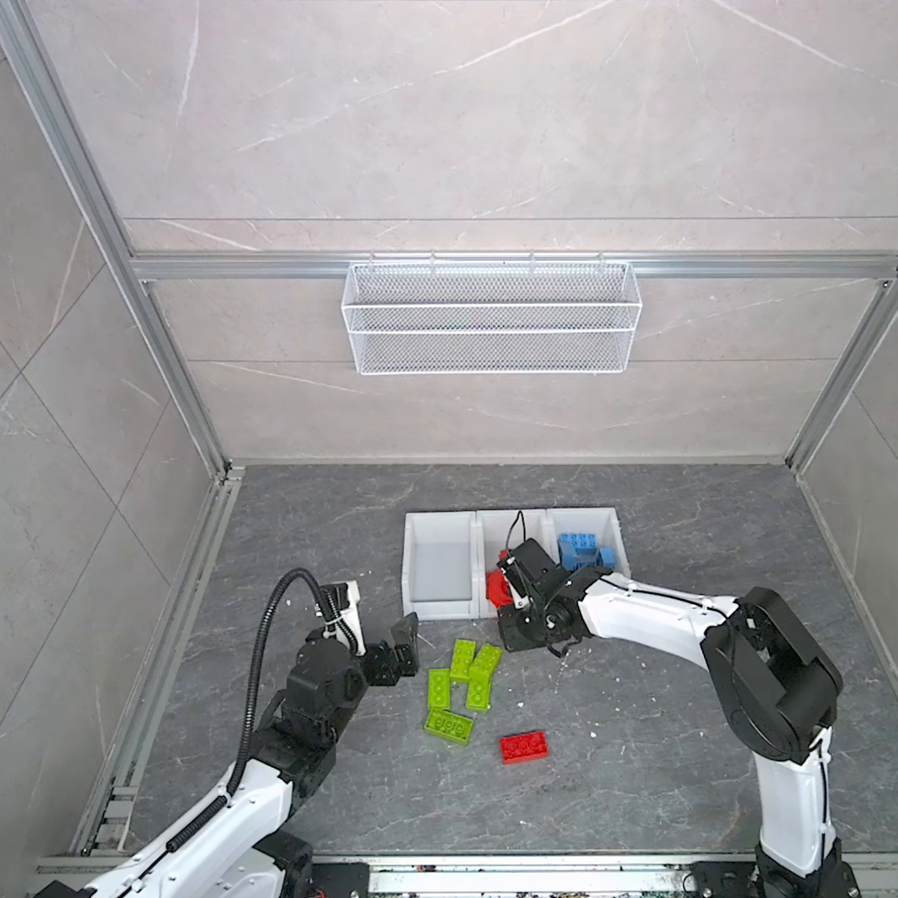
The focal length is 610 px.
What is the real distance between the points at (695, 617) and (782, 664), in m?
0.085
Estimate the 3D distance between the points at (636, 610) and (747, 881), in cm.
41.9
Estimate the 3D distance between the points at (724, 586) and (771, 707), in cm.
56.5
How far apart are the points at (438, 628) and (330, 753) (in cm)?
37.5
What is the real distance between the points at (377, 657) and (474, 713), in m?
0.229
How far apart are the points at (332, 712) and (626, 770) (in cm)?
43.4
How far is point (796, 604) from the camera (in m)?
1.028
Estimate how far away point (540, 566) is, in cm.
77.7
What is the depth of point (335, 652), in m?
0.647
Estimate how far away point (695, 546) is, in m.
1.106
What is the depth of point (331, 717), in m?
0.666
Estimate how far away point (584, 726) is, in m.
0.890
